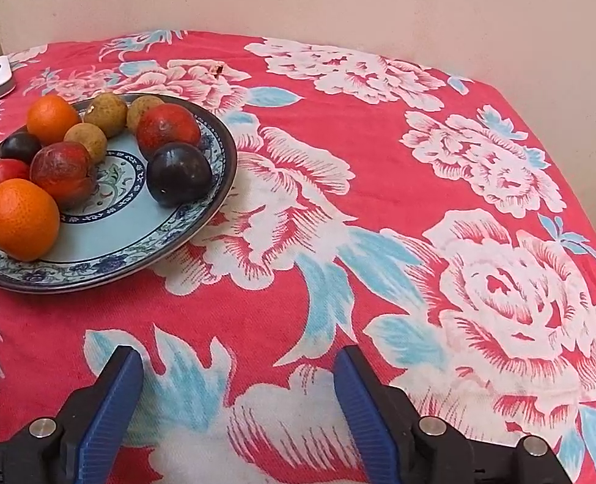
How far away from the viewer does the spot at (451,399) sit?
121 mm.
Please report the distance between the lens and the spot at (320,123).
230 mm.
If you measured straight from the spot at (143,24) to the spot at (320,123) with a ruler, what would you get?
226 mm.
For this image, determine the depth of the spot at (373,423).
85 mm.
